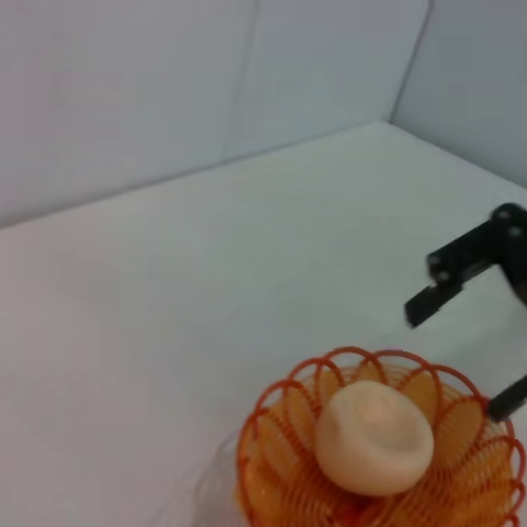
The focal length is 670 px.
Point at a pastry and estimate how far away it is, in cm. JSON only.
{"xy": [373, 437], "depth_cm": 33.3}
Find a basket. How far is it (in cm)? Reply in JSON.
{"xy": [499, 473], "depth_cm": 35.9}
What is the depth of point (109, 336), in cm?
41.4
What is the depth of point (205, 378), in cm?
40.9
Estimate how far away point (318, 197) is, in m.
0.679
